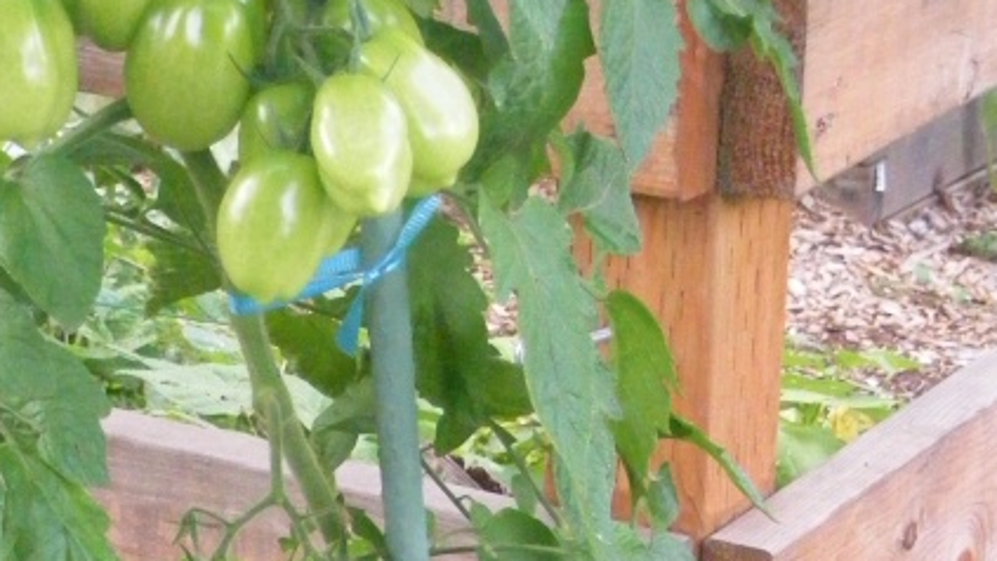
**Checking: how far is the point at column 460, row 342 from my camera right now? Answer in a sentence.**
The distance from the camera to the point at column 460, row 342 comes out to 1.63 metres.

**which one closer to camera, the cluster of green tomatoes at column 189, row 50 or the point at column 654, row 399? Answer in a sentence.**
Of the cluster of green tomatoes at column 189, row 50 and the point at column 654, row 399, the camera is closer to the cluster of green tomatoes at column 189, row 50.

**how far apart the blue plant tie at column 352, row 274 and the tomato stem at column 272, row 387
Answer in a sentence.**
The actual distance between the blue plant tie at column 352, row 274 and the tomato stem at column 272, row 387 is close to 0.09 metres.

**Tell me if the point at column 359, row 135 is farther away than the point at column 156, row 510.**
No

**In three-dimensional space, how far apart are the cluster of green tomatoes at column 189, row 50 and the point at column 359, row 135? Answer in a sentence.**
Going straight from the cluster of green tomatoes at column 189, row 50 to the point at column 359, row 135 covers 0.08 metres.

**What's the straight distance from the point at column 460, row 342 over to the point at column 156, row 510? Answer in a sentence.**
The actual distance between the point at column 460, row 342 and the point at column 156, row 510 is close to 0.43 metres.

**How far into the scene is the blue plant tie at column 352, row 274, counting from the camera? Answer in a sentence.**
From where the picture was taken, the blue plant tie at column 352, row 274 is about 1.50 metres away.

